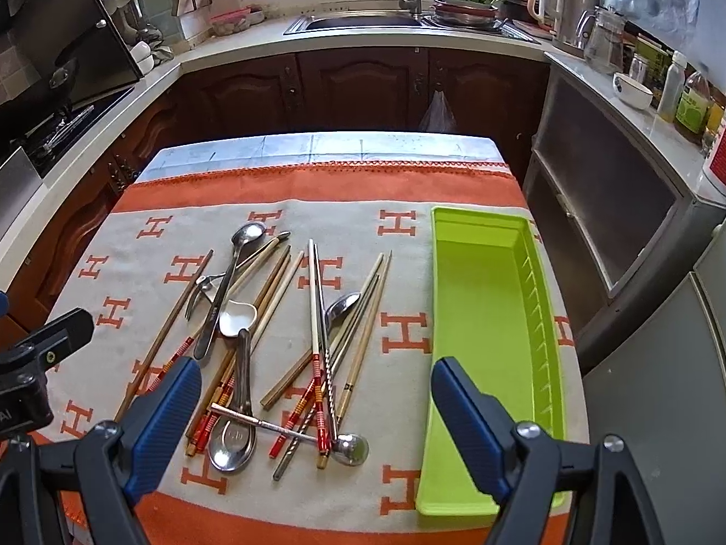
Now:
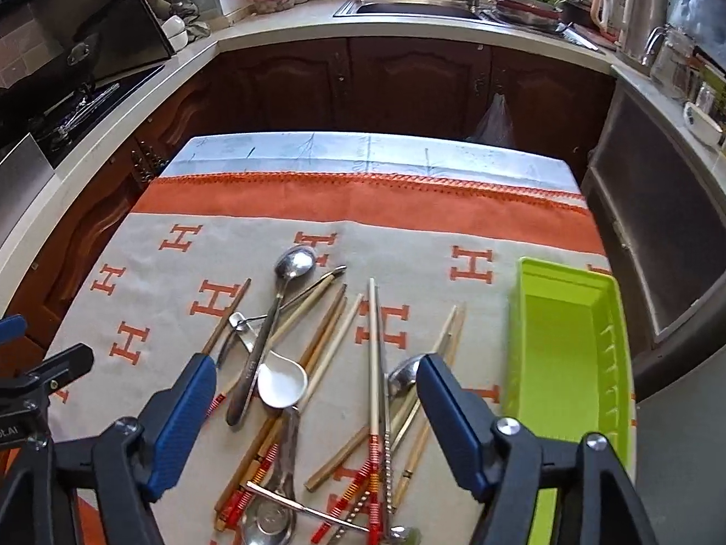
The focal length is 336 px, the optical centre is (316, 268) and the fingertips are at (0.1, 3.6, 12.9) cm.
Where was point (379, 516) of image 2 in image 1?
[326, 426]
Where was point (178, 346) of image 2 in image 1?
[155, 309]
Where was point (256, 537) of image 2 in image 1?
[220, 449]
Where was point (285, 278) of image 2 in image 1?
[239, 244]
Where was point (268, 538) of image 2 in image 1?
[231, 452]
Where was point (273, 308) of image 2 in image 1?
[230, 267]
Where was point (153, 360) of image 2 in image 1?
[134, 322]
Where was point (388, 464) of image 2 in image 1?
[329, 380]
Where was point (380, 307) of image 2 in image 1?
[318, 260]
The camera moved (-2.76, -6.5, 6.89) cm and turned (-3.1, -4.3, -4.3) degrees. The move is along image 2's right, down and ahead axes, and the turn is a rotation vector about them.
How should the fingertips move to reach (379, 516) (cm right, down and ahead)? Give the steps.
Match in image 1: (326, 426)
Lens distortion: too large to triangulate
Depth by eye ≈ 19.1 cm
Right of the camera ≈ 4.6 cm
Down from the camera ≈ 17.8 cm
Offset = (right, down, depth) - fingertips = (4.6, 17.8, 19.1) - (0.1, 3.6, 12.9) = (4.5, 14.2, 6.2) cm
Would closing now pinch that exact spot? no
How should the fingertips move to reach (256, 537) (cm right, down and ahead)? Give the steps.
Match in image 1: (220, 449)
Lens distortion: too large to triangulate
Depth by eye ≈ 19.1 cm
Right of the camera ≈ -4.5 cm
Down from the camera ≈ 20.3 cm
Offset = (right, down, depth) - fingertips = (-4.5, 20.3, 19.1) - (0.1, 3.6, 12.9) = (-4.6, 16.7, 6.2) cm
Would closing now pinch that exact spot? no
